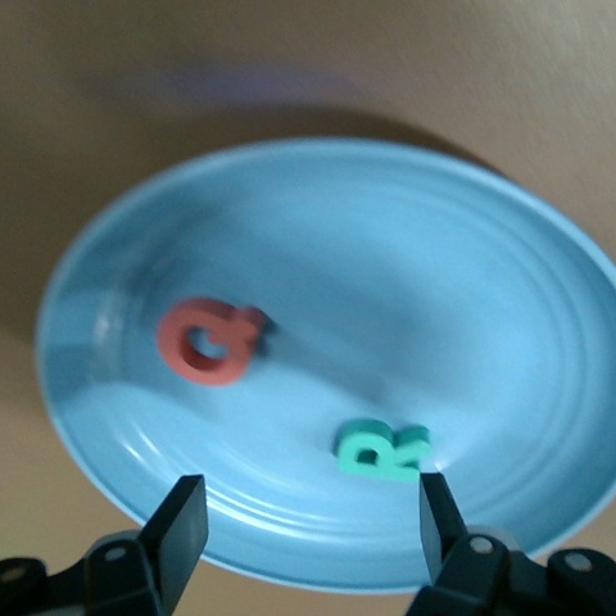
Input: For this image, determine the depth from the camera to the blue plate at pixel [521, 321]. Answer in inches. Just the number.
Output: 6.2
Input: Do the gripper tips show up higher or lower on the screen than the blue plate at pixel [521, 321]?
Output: Lower.
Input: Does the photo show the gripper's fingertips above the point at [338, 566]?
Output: Yep.
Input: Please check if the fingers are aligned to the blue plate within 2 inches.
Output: Nope.
